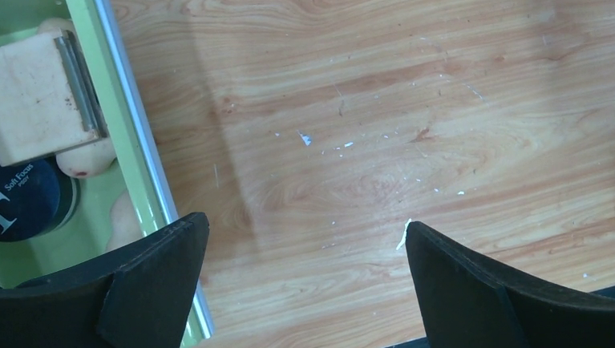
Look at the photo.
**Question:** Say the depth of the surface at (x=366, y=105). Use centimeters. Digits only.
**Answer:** 34

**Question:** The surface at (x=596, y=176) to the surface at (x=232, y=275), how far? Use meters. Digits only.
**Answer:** 0.39

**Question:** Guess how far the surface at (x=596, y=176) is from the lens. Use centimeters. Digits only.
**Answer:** 36

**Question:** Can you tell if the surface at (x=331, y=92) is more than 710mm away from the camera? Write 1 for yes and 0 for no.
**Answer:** 0

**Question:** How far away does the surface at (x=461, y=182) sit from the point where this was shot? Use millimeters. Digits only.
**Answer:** 350

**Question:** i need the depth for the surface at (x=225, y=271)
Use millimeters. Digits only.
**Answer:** 338

